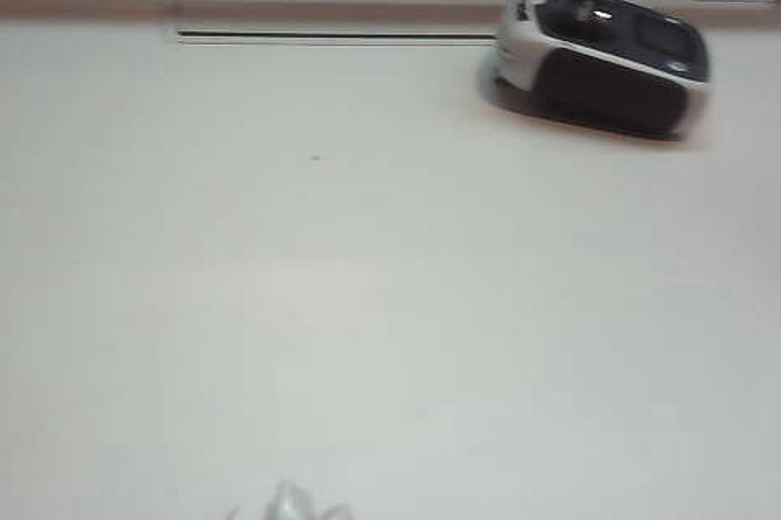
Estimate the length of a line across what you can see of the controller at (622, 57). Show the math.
Real size ≈ 14.7 cm
Endpoints: (499, 24), (709, 81)
Size in pixels = sqrt((709 - 499)^2 + (81 - 24)^2) = 218 px
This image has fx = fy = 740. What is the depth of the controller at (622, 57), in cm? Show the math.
Depth = focal length * real size / size in pixels = 740 * 14.7 / 218 = 49.9 cm
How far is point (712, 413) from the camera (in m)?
0.305
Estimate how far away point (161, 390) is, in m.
0.294
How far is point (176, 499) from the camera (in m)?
0.254
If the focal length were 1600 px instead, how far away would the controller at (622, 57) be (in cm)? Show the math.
Depth = focal length * real size / size in pixels = 1600 * 14.7 / 218 = 107.9 cm
